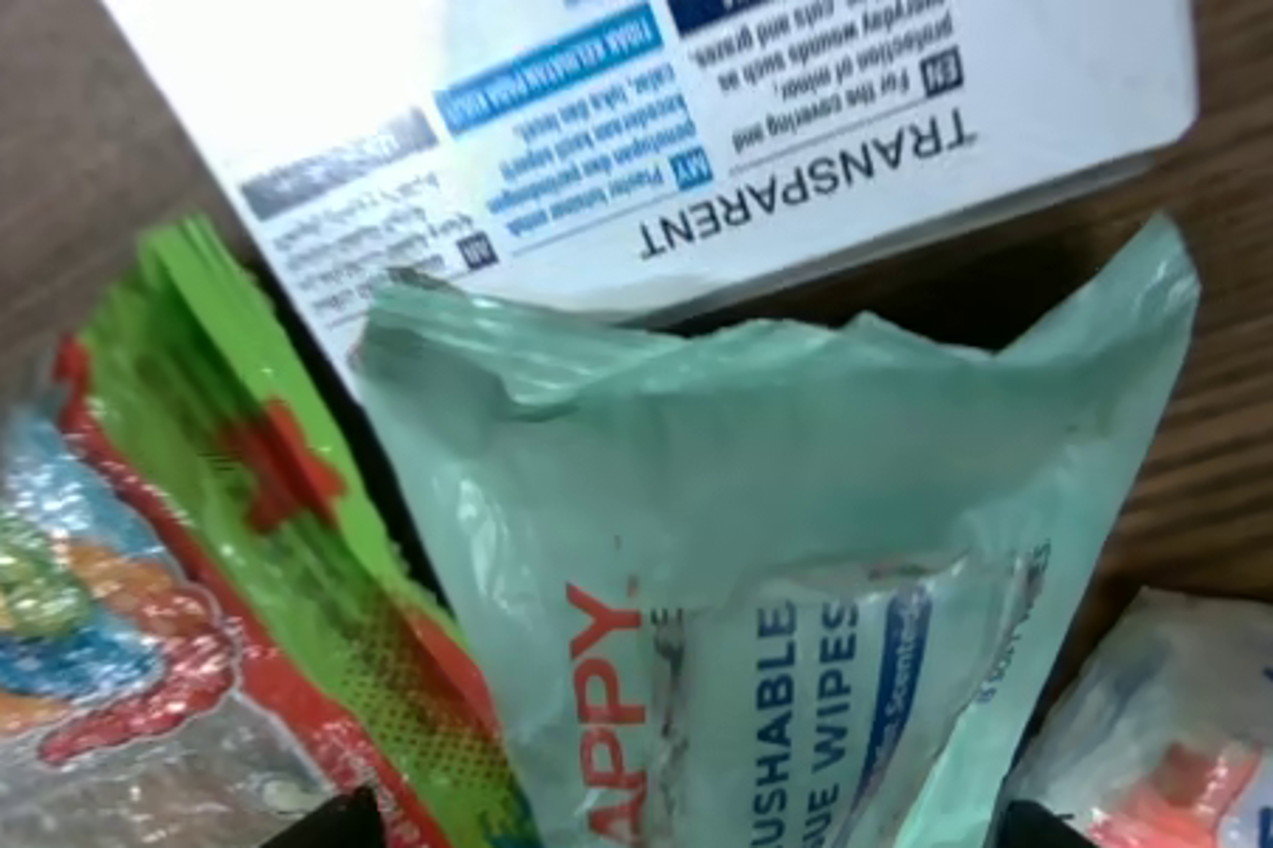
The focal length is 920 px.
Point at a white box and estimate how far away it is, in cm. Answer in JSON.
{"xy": [626, 159], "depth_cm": 7.8}
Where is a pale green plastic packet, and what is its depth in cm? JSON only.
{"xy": [764, 522], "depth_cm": 7.9}
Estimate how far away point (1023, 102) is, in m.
0.073
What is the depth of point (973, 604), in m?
0.081
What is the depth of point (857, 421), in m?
0.080
